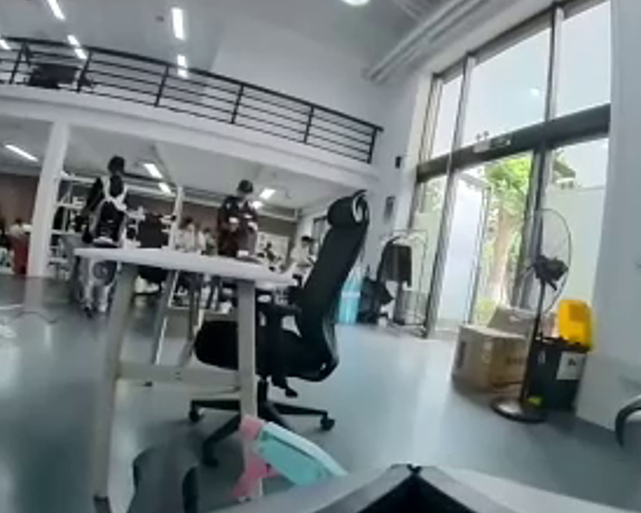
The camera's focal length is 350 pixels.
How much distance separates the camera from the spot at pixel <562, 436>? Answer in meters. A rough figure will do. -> 1.6 m.
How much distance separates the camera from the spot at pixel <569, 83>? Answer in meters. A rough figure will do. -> 3.0 m.
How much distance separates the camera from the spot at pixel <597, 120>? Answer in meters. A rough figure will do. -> 2.6 m.
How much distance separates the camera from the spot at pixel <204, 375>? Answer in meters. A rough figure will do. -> 1.0 m.
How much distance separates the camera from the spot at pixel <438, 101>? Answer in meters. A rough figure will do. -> 5.6 m.
